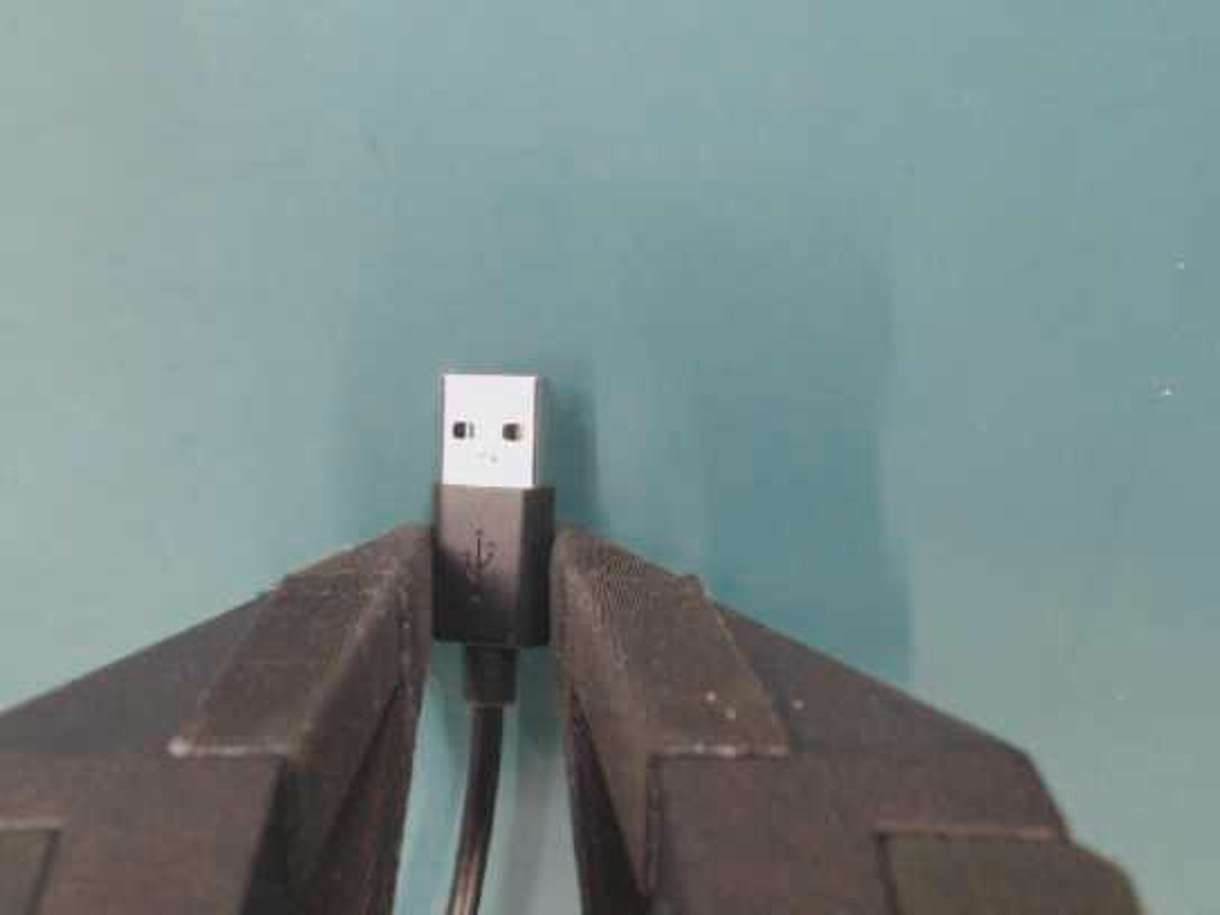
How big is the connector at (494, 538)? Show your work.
Real span: about 3.0 cm
Endpoints: (494, 375), (494, 647)
Span in the image = 647 - 375 = 272 px
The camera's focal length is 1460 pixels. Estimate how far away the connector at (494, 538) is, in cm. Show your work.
Depth = focal length * real span / span in the image = 1460 * 3.0 / 272 = 16.1 cm
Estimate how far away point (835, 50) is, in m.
0.154
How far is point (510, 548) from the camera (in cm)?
16.0
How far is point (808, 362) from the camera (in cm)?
16.0
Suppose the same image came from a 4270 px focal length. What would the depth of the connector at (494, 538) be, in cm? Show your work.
Depth = focal length * real span / span in the image = 4270 * 3.0 / 272 = 47.1 cm
